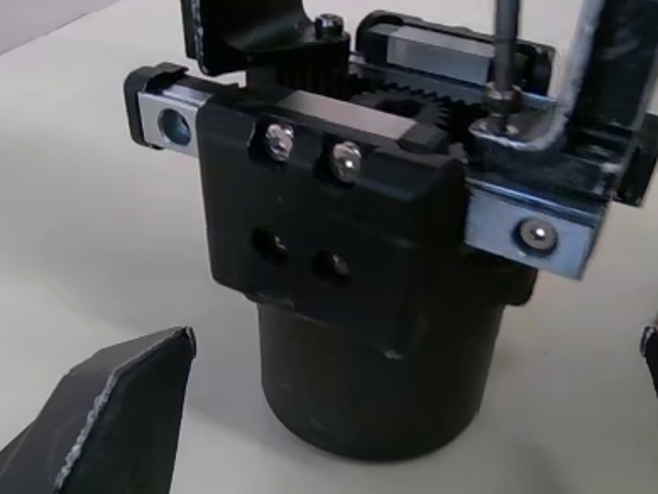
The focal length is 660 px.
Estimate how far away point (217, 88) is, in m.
0.10
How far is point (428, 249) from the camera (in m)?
0.08
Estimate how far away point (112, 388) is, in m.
0.07
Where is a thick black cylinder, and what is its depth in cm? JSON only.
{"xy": [362, 403], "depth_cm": 11.5}
